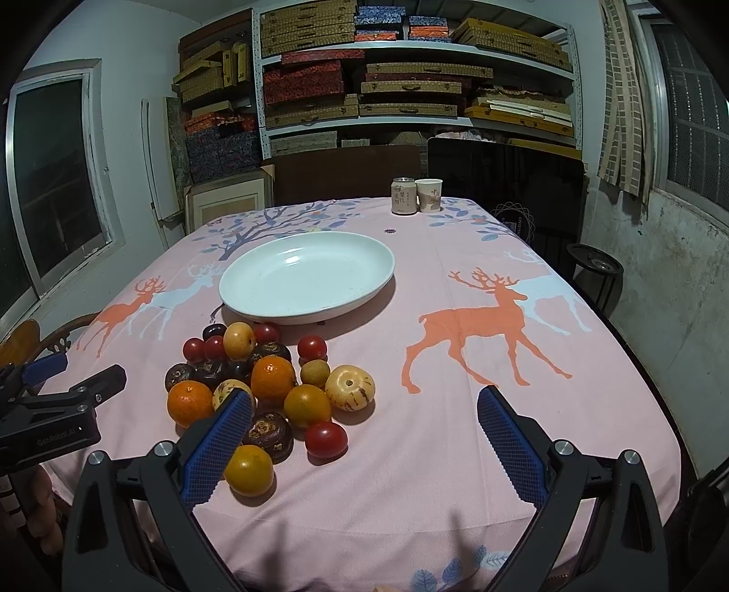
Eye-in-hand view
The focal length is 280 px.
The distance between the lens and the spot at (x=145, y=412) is 21.6 centimeters.
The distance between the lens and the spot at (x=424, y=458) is 18.6 centimeters.
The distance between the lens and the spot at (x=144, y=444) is 18.3 centimeters.
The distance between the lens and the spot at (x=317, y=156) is 138.8 centimeters.
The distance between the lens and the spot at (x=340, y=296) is 37.2 centimeters.
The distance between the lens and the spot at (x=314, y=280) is 41.3 centimeters.
